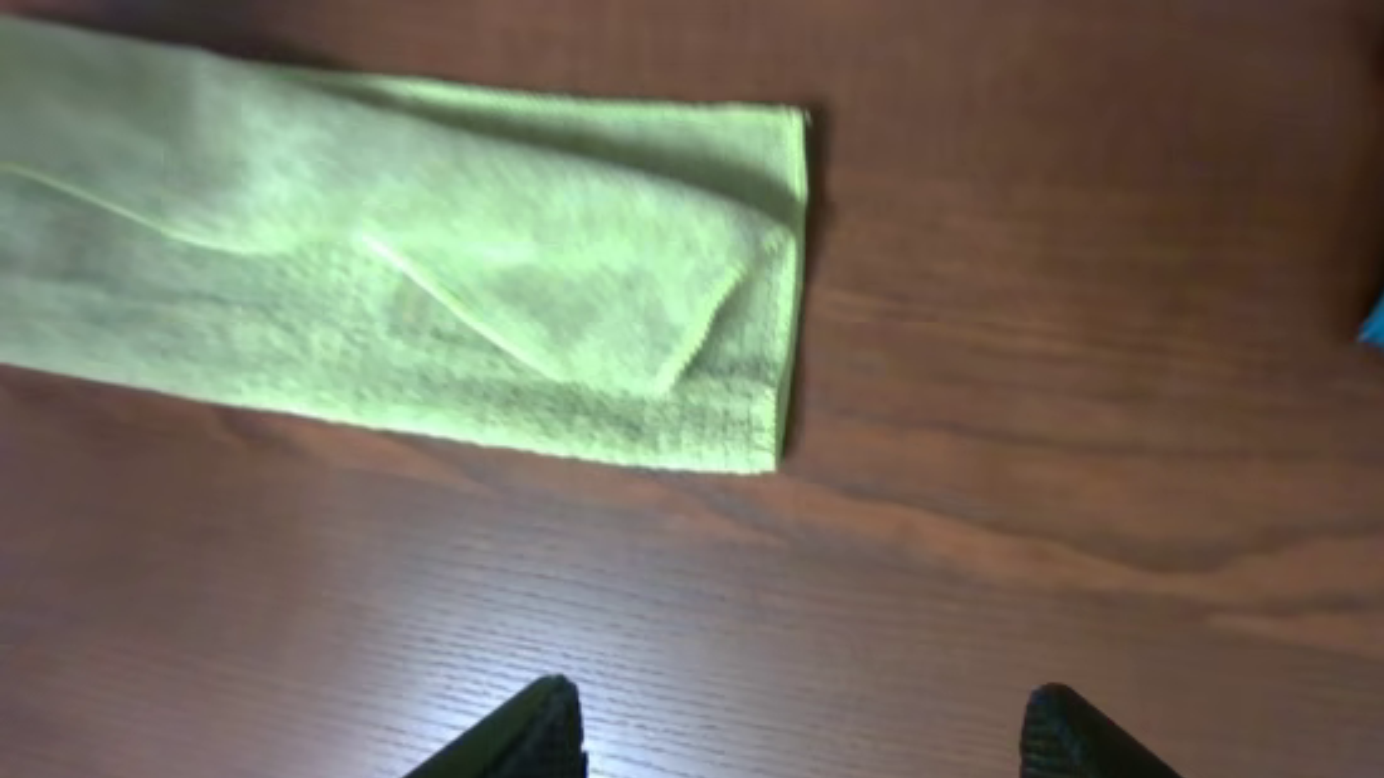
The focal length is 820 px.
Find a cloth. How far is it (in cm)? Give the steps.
Position in the image: (479, 265)
Edge pixels: (368, 426), (409, 79)
Span in pixels = sqrt((409 - 368)^2 + (426 - 79)^2) = 349 px
Real span: about 12.3 cm
Depth = focal length * real span / span in pixels = 820 * 12.3 / 349 = 28.9 cm
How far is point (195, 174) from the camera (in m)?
0.290
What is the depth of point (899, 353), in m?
0.272
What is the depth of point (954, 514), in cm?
27.0
